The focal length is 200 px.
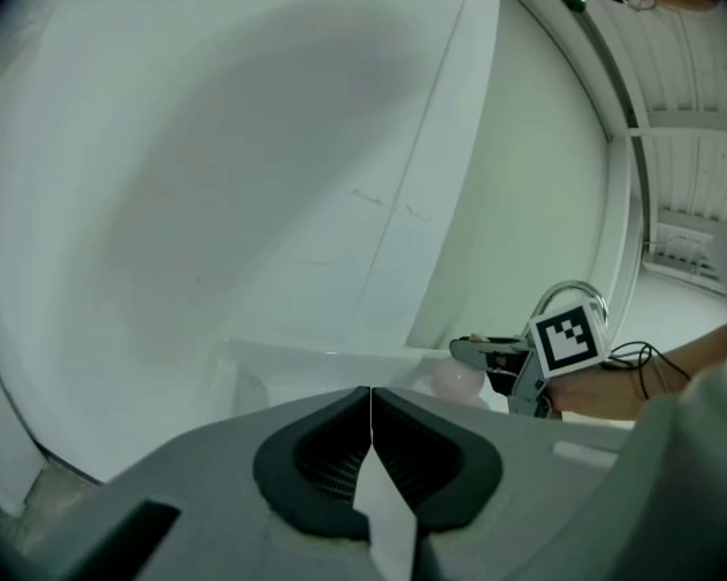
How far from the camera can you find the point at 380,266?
26.1 cm

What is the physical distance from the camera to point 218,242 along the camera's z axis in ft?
0.647

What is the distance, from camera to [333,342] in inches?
10.72

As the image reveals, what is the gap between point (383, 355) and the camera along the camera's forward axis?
0.288 m

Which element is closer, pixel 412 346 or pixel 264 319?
pixel 264 319

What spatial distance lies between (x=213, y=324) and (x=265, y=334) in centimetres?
6.8

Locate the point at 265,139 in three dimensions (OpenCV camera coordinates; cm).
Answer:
(-10.7, -16.5, 18.0)

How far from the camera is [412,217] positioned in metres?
0.254

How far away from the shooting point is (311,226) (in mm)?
223

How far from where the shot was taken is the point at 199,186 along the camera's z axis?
17.4 centimetres

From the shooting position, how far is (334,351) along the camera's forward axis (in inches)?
10.31

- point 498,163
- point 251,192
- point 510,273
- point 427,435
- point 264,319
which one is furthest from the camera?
point 510,273

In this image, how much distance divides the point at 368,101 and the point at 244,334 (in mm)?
323

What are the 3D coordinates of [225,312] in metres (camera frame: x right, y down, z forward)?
(-0.167, 0.027, 0.219)

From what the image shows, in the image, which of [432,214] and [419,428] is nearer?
[419,428]

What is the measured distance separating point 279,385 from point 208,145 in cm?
27.9

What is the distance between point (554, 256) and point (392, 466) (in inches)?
39.81

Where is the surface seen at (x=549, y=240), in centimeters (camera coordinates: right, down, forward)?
(74.4, -20.4, 62.5)

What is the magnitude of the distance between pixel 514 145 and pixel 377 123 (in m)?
0.574

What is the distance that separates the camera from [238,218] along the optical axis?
0.197 meters

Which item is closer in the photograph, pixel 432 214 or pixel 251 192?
pixel 251 192

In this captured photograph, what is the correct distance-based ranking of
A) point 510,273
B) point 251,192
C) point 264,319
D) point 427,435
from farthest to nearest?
point 510,273
point 264,319
point 251,192
point 427,435

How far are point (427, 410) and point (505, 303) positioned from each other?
70.1 centimetres
